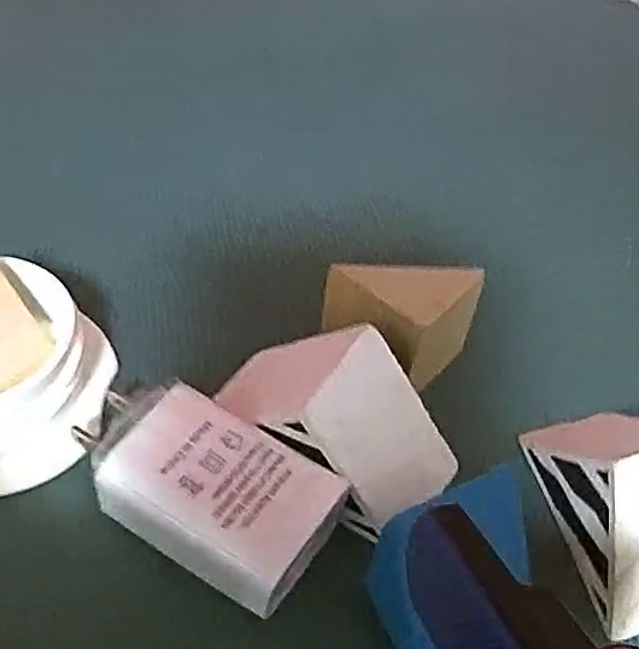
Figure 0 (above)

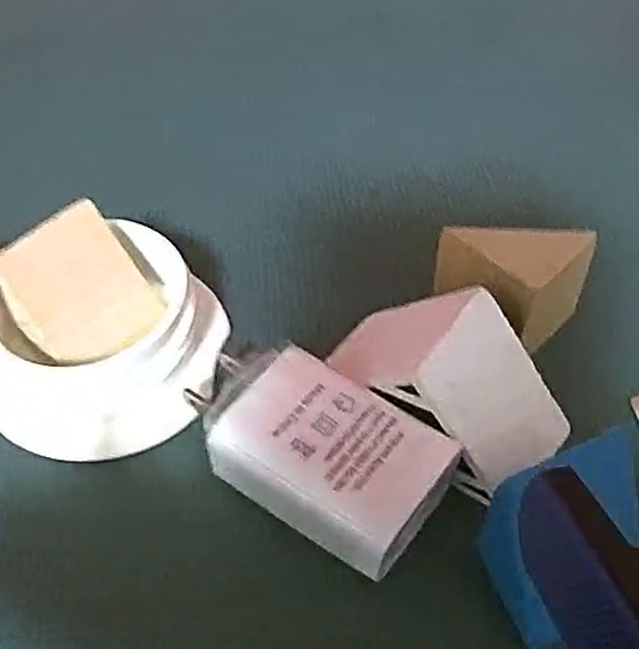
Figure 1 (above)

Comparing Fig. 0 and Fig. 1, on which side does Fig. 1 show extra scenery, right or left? left
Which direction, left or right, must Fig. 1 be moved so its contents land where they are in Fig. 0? left
